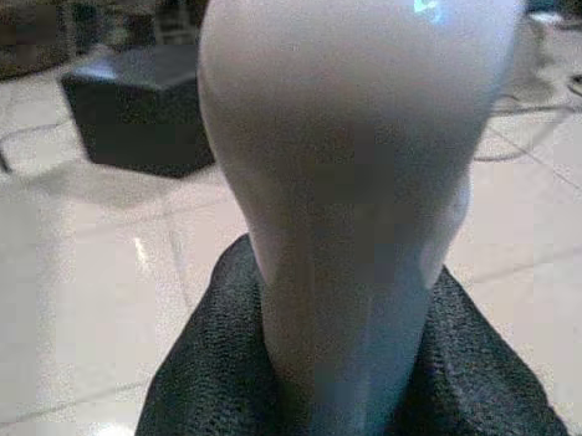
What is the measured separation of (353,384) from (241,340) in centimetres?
1.4

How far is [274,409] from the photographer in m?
0.061

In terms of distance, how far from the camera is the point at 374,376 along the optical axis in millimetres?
59

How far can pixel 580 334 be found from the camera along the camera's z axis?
92.6 cm

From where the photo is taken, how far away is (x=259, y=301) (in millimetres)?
66

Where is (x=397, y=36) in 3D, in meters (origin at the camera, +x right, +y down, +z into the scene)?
(0.012, -0.021, 0.059)

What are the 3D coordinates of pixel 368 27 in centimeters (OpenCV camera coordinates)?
(0.9, -2.2, 5.9)

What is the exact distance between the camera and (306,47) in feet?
0.195

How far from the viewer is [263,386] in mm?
60

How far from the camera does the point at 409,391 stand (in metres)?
0.066

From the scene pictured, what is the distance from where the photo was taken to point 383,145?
6.1cm

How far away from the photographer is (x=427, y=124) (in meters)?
0.061

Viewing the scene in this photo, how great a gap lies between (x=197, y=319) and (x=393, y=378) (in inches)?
1.05

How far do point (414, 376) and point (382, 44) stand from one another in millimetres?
41

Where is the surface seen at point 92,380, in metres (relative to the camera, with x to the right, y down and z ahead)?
(-0.356, 0.293, 0.903)
